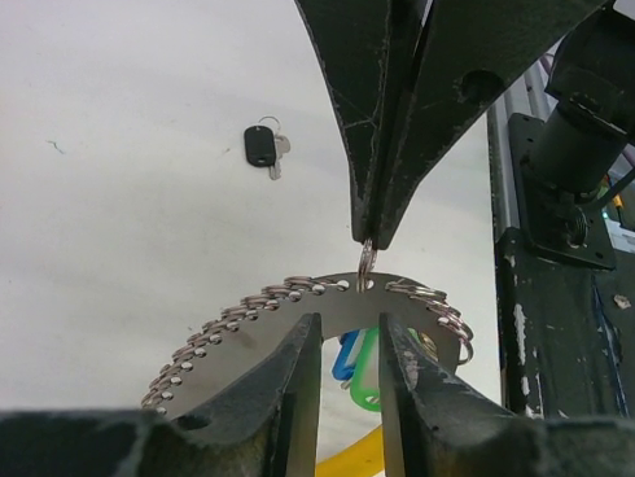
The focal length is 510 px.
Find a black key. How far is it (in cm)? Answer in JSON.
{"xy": [259, 139], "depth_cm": 38.1}
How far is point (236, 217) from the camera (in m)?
0.326
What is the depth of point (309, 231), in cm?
33.3
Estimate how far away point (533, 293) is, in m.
0.336
